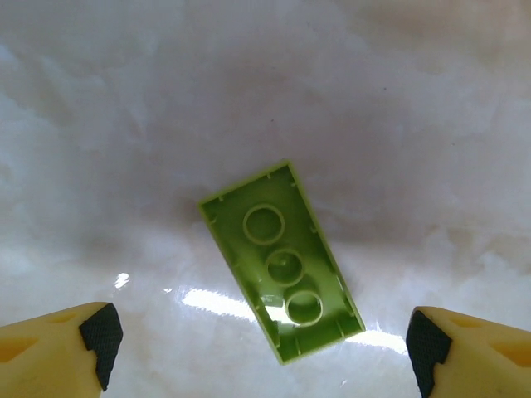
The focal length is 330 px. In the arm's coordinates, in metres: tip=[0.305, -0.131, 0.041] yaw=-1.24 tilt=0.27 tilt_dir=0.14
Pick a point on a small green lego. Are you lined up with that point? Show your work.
Small green lego: at (260, 220)
Where the gripper would land: (258, 283)
Gap right in the image ≈ 0.001 m
Gap up in the image ≈ 0.024 m
Image right, in the arm's axes = (cos(yaw), sin(yaw)) = (cos(-1.24), sin(-1.24)) = (0.325, -0.946)
Image up, in the arm's axes = (-sin(yaw), cos(yaw)) = (0.946, 0.325)
Move = gap right * image right + gap up * image up = 0.001 * (0.325, -0.946) + 0.024 * (0.946, 0.325) = (0.023, 0.007) m
Goal = tip + move = (0.305, -0.131) + (0.023, 0.007) = (0.328, -0.124) m
Length of the move = sqrt(0.023^2 + 0.007^2) = 0.024 m
Lined up (within 0.02 m)? 0.024 >= 0.02, so no
